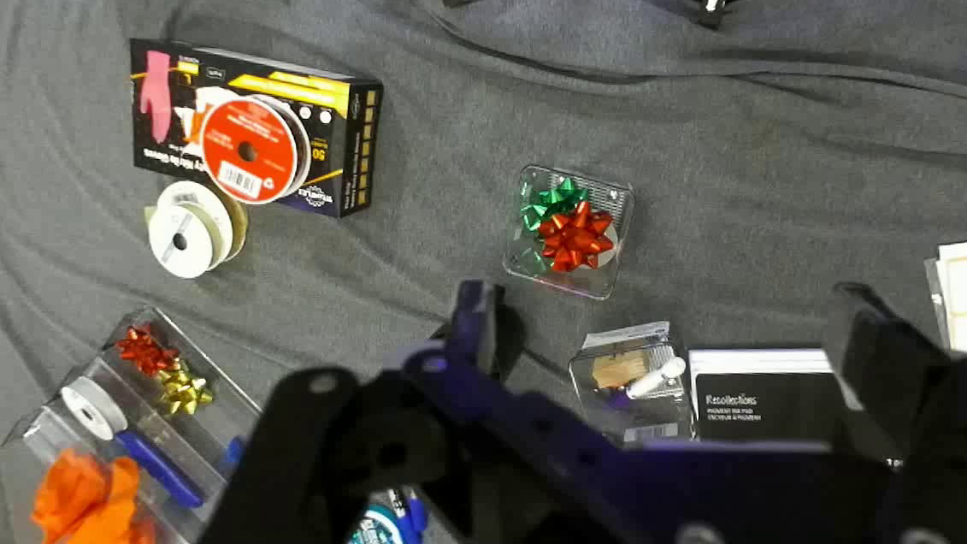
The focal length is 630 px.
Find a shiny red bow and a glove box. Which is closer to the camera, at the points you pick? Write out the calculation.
Shiny red bow: pixel (575, 237), depth: about 56.3 cm
Glove box: pixel (359, 150), depth: about 62.2 cm
Compare the depths: 56.3 < 62.2
Closer: shiny red bow
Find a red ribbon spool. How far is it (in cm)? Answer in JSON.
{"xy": [249, 148], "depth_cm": 58.5}
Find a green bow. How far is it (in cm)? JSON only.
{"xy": [551, 201], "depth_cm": 59.6}
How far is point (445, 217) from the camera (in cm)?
65.5
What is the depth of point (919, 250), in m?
0.555
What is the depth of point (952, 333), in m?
0.561
